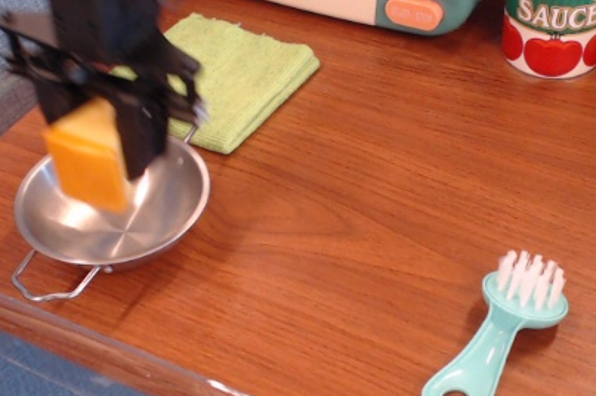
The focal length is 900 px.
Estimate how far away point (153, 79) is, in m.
0.402
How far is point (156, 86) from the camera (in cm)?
40.5
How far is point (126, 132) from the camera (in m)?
0.411
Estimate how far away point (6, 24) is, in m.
0.410
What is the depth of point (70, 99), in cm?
42.5
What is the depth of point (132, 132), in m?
0.410
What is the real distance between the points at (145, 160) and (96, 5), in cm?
7.8
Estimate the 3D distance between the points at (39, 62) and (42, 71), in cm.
0.7
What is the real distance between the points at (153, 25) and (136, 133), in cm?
5.1
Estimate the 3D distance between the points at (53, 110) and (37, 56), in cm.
2.7
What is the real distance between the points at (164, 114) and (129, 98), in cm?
1.8
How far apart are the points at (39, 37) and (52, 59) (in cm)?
1.3
